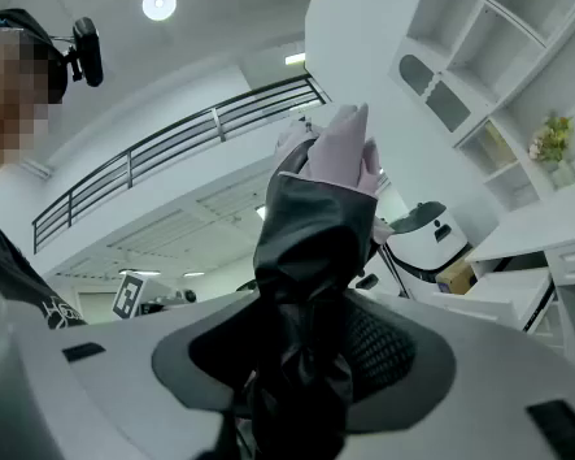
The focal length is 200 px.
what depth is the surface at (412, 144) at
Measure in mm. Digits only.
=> 1467
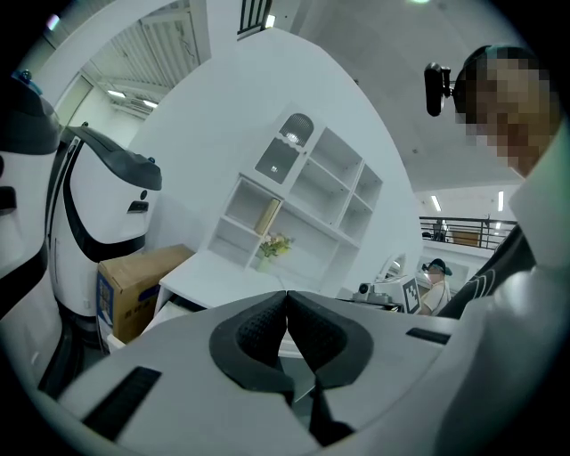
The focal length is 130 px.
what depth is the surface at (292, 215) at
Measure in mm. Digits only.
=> 1097
